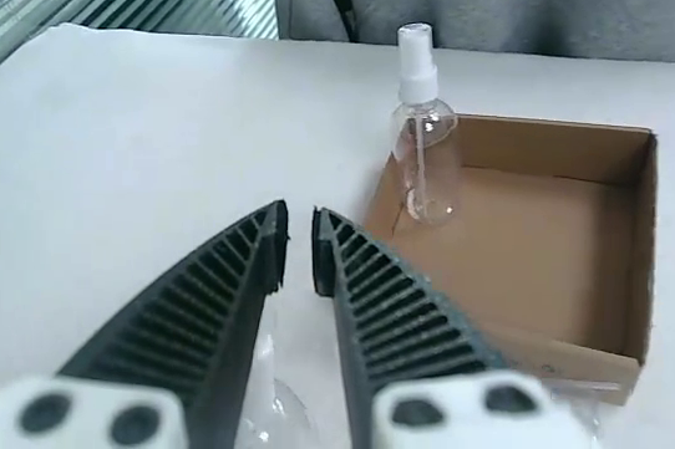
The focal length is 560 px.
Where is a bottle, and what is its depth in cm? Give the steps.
Pixel: (425, 122)
Opposite edges: (393, 126), (457, 122)
Apparent size = √((457 - 393)² + (126 - 122)²) = 64 px
True size ≈ 4.3 cm
Depth = focal length × true size / apparent size = 560 × 4.3 / 64 = 37.6 cm
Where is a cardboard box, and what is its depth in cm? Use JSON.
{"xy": [543, 255], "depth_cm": 39.2}
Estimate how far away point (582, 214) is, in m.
0.410
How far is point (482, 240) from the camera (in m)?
0.412
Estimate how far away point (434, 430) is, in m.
0.070
